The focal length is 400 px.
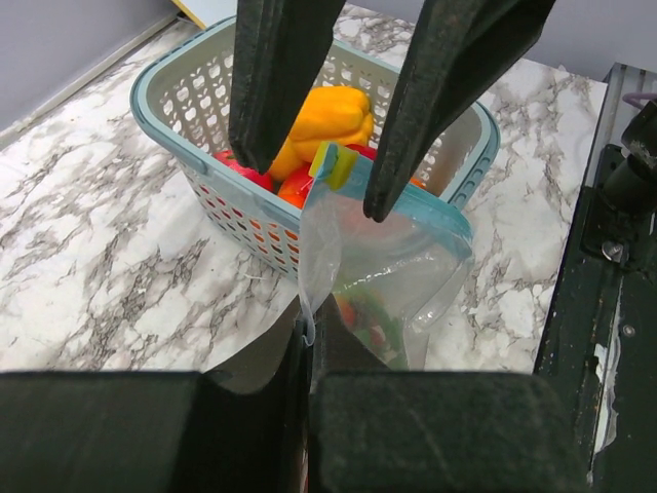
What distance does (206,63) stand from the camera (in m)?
0.390

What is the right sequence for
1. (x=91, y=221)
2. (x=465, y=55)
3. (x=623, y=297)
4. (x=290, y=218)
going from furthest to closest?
(x=91, y=221) → (x=623, y=297) → (x=290, y=218) → (x=465, y=55)

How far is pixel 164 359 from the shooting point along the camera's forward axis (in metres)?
0.394

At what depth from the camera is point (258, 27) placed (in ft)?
0.269

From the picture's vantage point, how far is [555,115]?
60.0 cm

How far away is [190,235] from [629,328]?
49.3 centimetres

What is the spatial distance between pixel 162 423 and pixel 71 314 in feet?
1.529

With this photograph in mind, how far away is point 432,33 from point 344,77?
37.0 centimetres

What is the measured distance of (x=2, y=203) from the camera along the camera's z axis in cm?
48.6

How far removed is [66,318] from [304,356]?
420mm

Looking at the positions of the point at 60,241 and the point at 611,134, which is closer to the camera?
the point at 60,241

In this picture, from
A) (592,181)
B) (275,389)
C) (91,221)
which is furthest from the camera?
(592,181)

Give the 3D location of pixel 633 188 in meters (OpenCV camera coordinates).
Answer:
(0.354, -0.074, 0.467)

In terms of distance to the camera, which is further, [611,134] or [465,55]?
[611,134]

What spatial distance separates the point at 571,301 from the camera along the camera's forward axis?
0.440 meters

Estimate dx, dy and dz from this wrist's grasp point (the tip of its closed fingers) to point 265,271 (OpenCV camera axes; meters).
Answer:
(-0.067, 0.003, 0.299)

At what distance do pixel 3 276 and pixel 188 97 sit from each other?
0.939 ft

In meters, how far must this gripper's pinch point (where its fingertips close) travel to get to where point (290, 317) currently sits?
0.034

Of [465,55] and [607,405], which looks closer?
[465,55]

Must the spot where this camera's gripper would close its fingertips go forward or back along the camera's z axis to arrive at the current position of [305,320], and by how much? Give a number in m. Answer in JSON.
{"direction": "back", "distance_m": 0.037}

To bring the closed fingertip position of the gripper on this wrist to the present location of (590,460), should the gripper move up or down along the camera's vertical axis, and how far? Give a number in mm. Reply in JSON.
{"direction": "down", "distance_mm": 168}

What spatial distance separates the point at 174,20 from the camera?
707mm

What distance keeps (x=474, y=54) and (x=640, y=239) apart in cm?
50.3

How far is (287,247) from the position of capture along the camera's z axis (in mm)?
355

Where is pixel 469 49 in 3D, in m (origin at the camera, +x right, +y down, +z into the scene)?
(0.035, -0.051, 0.101)

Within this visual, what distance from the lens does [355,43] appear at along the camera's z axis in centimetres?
68.2

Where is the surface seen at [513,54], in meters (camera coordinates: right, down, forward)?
(0.049, -0.053, 0.107)
